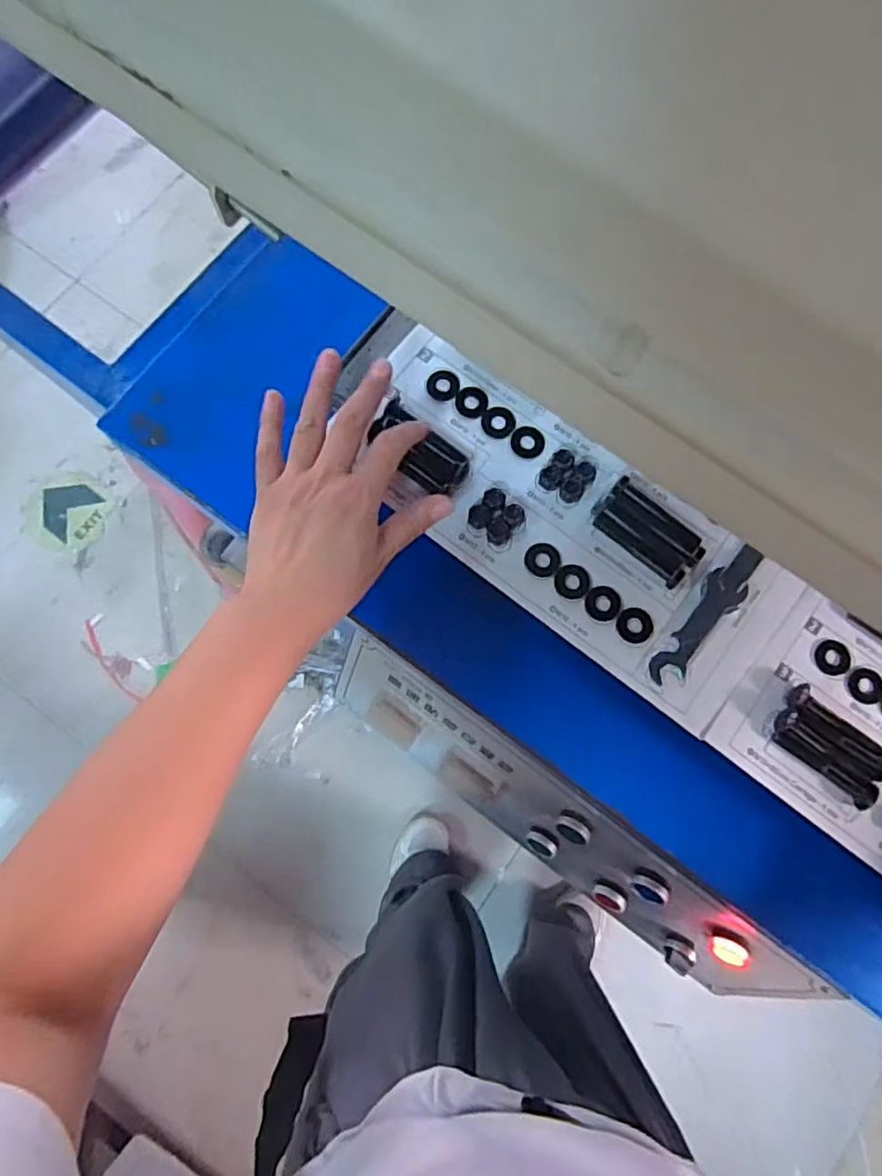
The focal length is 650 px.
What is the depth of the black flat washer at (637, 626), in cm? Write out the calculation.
Edge pixels: (615, 626), (654, 626)
Real size ≈ 2.6 cm
Size in the image = 654 - 615 = 39 px
Depth = focal length × real size / size in the image = 650 × 2.6 / 39 = 43.3 cm
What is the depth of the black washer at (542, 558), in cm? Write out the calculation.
Edge pixels: (524, 561), (561, 561)
Real size ≈ 2.6 cm
Size in the image = 561 - 524 = 37 px
Depth = focal length × real size / size in the image = 650 × 2.6 / 37 = 45.7 cm
